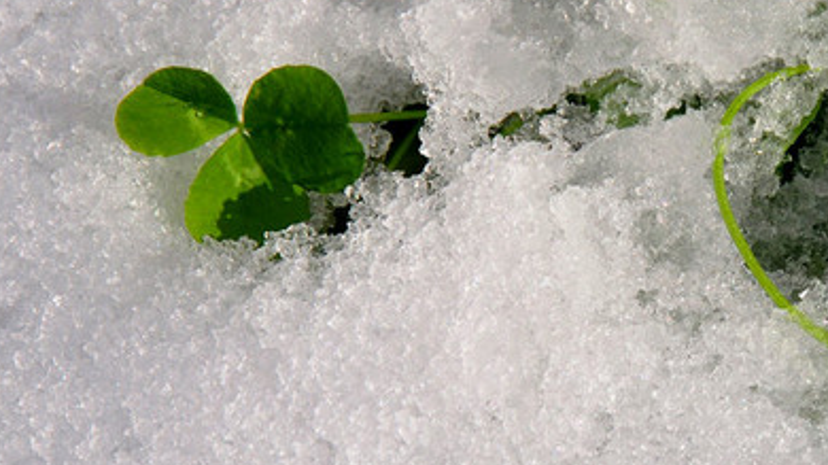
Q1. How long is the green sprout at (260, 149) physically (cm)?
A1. Roughly 3.1 centimetres

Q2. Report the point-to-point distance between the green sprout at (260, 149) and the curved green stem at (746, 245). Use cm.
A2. Roughly 5.0 centimetres

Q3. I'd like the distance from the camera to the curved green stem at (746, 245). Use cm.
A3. Roughly 15.3 centimetres

